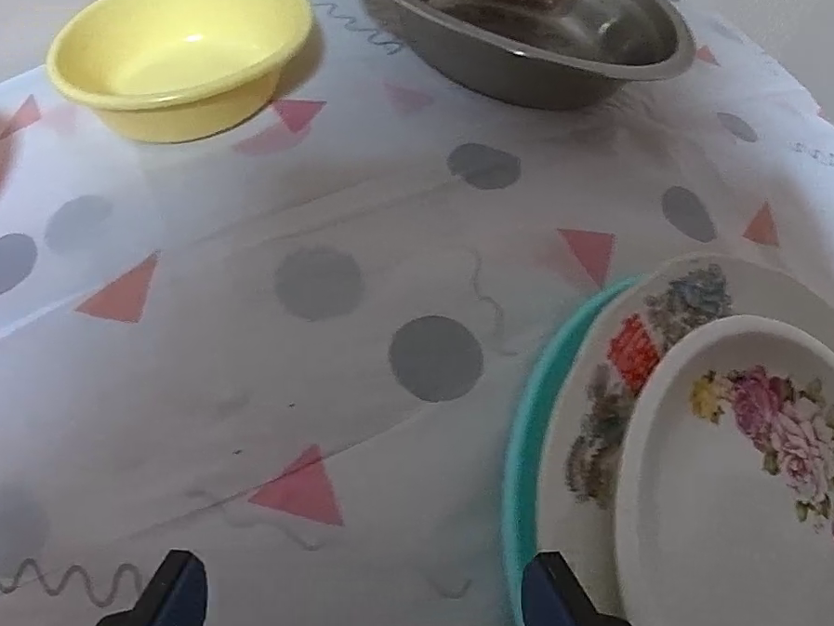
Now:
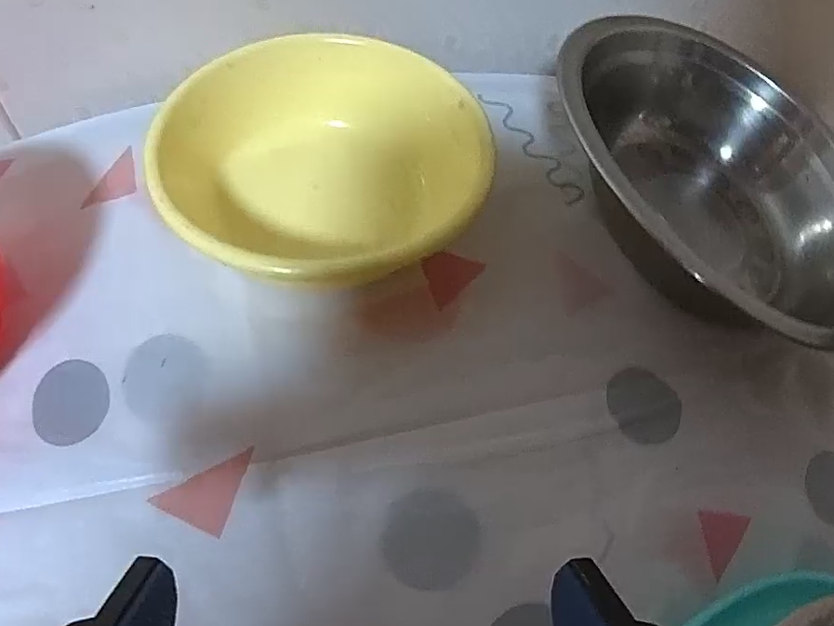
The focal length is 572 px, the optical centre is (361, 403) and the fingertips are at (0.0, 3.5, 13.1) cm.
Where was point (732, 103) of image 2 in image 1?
out of view
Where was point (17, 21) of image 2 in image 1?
out of view
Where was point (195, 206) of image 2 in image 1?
[89, 88]
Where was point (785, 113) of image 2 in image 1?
out of view
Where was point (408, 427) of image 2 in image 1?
[282, 209]
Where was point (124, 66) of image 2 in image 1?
[14, 41]
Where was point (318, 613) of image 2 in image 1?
[232, 360]
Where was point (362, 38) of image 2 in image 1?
out of view
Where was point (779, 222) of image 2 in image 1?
[580, 34]
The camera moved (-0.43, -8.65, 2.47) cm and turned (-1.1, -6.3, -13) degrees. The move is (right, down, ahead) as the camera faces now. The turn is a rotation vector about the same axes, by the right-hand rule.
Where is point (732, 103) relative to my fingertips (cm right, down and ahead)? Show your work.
Match in image 1: out of view, so can't triangulate
Estimated depth: about 19.7 cm
Right of the camera: about 17.2 cm
Down from the camera: about -13.9 cm
Offset = (right, down, depth) - fingertips = (17.2, -13.9, 19.7) - (0.0, 3.5, 13.1) = (17.2, -17.4, 6.6) cm
Would the fingertips close on that exact spot? no
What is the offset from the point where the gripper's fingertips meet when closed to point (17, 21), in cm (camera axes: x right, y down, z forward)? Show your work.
Match in image 1: out of view, so can't triangulate
Estimated depth: about 17.6 cm
Right of the camera: about -15.2 cm
Down from the camera: about -16.9 cm
Offset = (right, down, depth) - fingertips = (-15.2, -16.9, 17.6) - (0.0, 3.5, 13.1) = (-15.2, -20.4, 4.5) cm
Would the fingertips close on that exact spot? no
